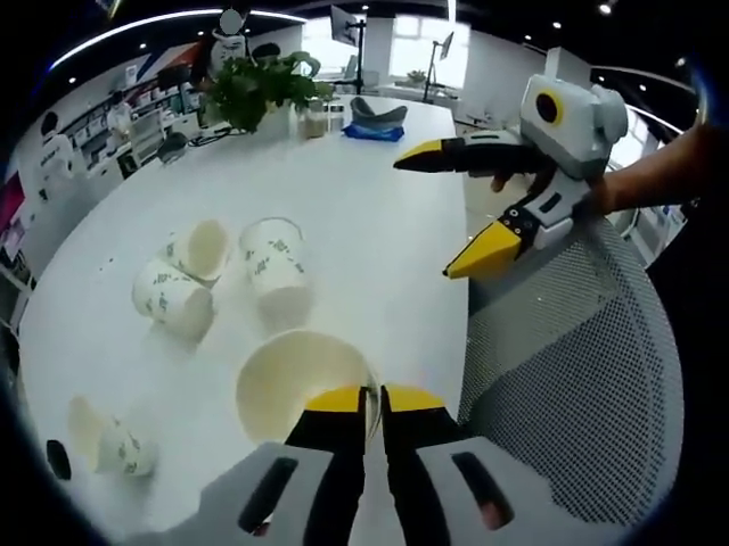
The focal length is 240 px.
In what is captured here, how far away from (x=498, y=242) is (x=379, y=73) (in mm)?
5046

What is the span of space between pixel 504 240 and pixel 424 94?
9.946 feet

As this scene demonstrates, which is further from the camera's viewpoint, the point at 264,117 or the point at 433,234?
the point at 264,117

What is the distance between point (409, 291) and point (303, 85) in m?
0.630

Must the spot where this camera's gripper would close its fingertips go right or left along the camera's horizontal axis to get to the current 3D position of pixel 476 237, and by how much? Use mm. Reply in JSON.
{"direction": "right", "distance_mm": 67}

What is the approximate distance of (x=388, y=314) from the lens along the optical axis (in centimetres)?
24.6

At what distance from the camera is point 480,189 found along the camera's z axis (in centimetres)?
217.6

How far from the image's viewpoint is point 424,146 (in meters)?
0.196

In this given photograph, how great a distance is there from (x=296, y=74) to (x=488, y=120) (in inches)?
176.44

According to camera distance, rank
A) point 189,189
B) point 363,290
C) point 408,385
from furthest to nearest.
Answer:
point 189,189
point 363,290
point 408,385

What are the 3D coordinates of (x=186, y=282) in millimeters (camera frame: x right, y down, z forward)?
(-181, 10, 187)

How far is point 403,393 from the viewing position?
3.71 inches

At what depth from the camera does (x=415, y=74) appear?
2935 millimetres

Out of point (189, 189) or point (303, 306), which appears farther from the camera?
point (189, 189)

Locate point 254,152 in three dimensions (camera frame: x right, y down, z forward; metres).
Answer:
(-0.315, -0.326, 0.544)

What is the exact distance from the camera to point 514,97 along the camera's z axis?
3076 mm

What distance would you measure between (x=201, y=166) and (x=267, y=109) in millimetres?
247

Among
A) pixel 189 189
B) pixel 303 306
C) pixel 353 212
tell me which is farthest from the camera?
pixel 189 189

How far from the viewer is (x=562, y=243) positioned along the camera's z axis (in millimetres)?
188

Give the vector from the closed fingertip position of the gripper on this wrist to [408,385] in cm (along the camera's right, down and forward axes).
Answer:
(3.7, 5.0, 7.3)

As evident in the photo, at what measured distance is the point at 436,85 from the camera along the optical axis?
2.119m

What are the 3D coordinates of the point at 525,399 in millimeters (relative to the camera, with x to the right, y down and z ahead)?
(140, 115, 162)

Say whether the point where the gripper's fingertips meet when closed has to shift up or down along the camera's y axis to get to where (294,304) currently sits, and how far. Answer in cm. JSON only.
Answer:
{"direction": "up", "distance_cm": 2.0}

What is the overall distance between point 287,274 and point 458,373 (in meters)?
0.183

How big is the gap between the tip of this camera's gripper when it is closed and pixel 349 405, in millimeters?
39

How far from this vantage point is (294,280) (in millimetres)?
205

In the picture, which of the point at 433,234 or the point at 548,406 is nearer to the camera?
the point at 548,406
